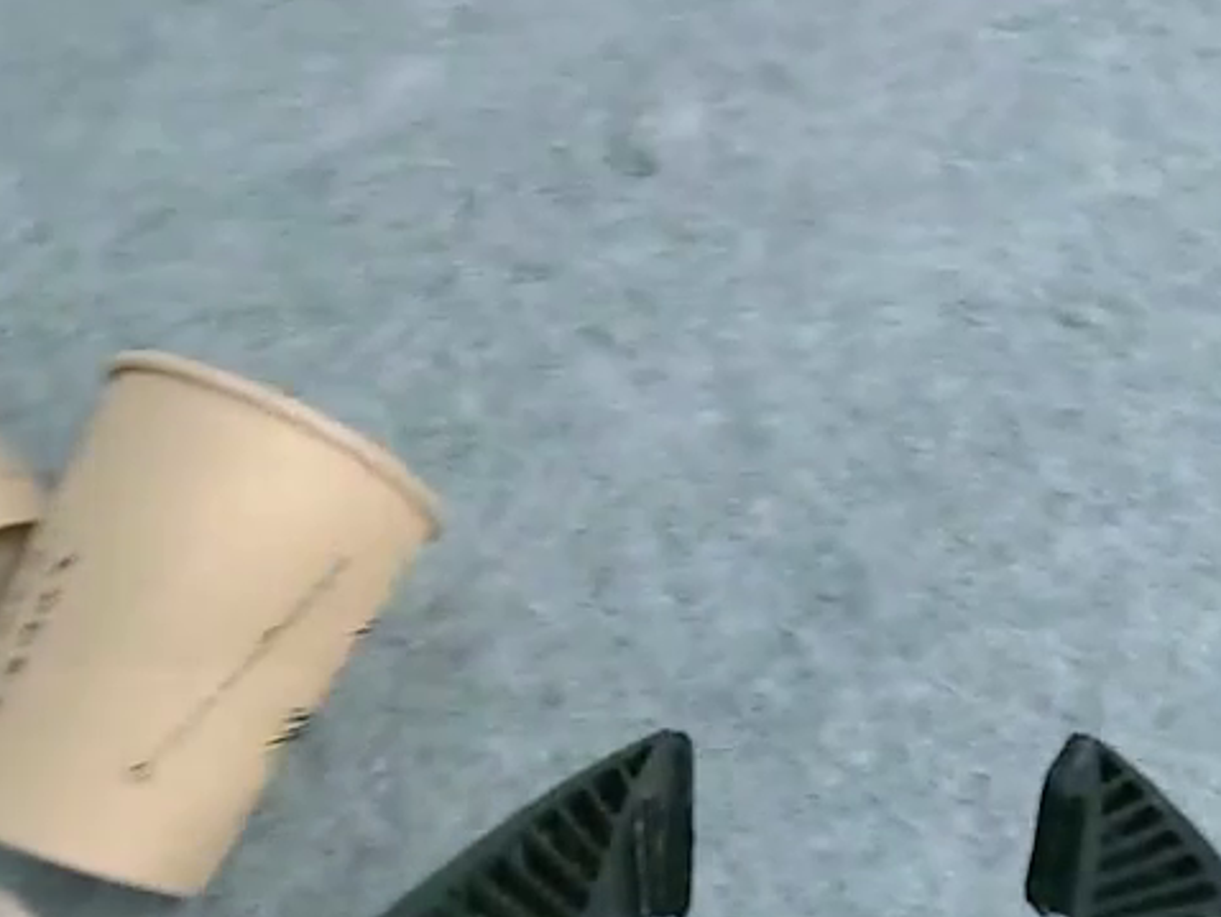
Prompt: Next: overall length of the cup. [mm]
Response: 87 mm.

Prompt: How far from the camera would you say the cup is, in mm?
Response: 197 mm.

